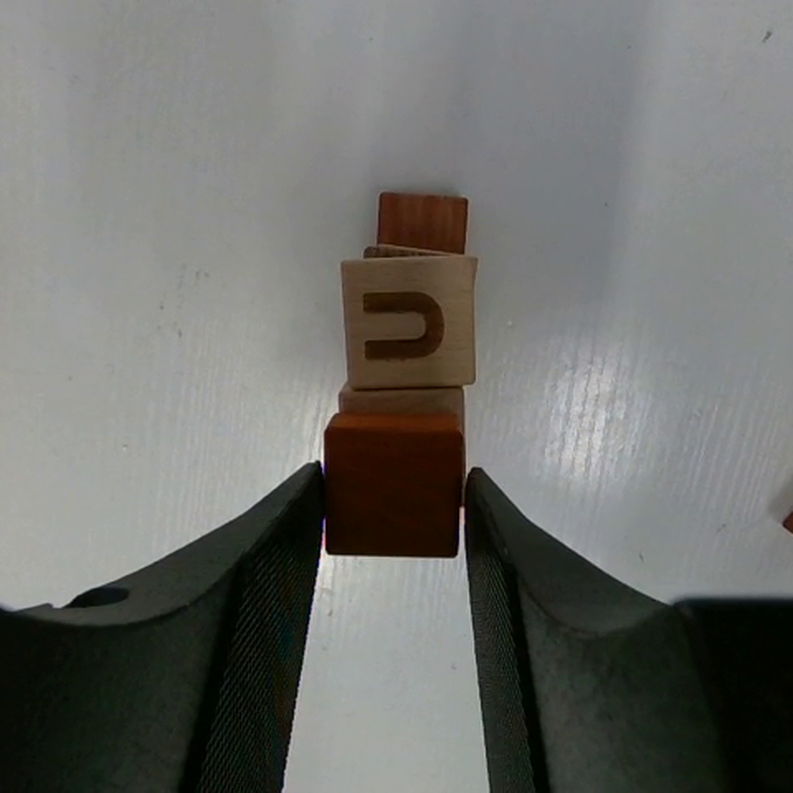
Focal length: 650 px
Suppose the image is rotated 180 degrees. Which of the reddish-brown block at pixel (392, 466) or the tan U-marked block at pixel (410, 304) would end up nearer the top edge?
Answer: the reddish-brown block
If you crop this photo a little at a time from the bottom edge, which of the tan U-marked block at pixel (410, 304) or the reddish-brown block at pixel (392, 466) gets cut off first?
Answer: the reddish-brown block
